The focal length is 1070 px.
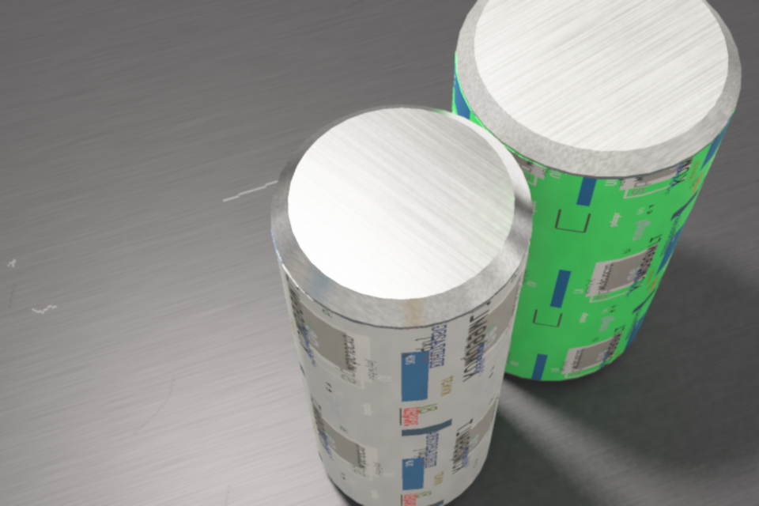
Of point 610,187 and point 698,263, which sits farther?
point 698,263

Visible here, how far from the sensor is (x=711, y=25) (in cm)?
24.9

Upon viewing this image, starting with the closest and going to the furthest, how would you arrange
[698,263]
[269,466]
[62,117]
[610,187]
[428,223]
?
[428,223] → [610,187] → [269,466] → [698,263] → [62,117]

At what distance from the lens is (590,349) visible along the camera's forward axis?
31.5 centimetres

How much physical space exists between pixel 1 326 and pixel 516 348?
168 mm

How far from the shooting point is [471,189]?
213mm

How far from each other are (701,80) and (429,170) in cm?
7.1

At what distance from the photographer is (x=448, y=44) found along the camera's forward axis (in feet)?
1.331

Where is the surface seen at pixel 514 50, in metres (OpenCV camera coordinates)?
(0.031, -0.047, 0.246)

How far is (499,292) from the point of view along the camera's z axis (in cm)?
20.8

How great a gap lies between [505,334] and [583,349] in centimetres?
8.5

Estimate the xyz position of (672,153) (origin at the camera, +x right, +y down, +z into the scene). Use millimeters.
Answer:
(64, -22, 234)

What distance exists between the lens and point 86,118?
15.43 inches

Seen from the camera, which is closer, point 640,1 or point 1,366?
point 640,1

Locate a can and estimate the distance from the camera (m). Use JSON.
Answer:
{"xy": [402, 295], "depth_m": 0.202}

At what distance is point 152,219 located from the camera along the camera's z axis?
37.0cm

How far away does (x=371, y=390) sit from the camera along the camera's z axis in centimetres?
23.3

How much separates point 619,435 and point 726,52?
0.131 metres
